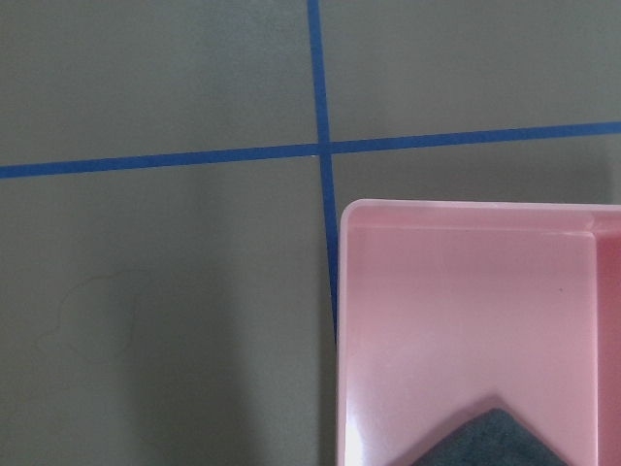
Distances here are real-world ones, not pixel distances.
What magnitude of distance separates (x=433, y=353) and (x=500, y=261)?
0.320ft

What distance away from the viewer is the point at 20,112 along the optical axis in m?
0.376

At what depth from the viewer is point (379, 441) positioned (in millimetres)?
374

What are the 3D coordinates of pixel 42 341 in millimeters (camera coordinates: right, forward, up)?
(-222, 369, -90)

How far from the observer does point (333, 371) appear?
37.7 centimetres

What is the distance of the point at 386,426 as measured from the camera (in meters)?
0.375

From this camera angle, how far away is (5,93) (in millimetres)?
376

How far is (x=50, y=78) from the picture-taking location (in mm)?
378

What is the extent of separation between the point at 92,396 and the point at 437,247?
1.025 feet

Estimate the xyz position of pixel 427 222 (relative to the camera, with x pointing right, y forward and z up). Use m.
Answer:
(0.095, 0.367, 0.007)

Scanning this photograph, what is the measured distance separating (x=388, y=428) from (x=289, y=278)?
150 mm

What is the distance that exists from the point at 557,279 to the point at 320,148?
0.233m

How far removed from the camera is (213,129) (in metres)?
0.382

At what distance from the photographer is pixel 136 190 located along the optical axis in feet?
1.237

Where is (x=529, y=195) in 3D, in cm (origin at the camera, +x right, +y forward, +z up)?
(19.0, 39.1, 3.1)

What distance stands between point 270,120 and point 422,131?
132 millimetres

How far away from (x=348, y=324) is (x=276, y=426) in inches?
4.08

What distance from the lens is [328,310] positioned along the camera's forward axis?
1.243 ft
